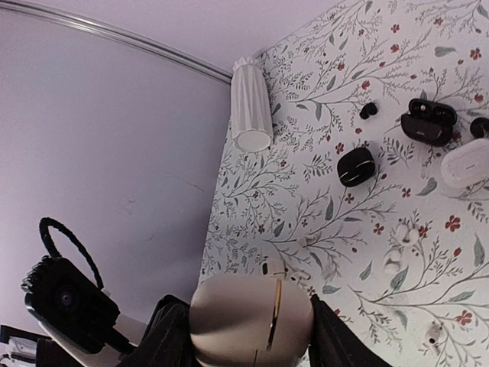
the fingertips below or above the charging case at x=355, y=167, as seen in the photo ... below
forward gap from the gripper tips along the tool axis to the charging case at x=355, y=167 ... 8.7 inches
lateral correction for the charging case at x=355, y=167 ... right
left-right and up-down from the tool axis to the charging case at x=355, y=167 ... 5.4 inches right; 1.0 inches down
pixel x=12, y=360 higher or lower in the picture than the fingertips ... lower
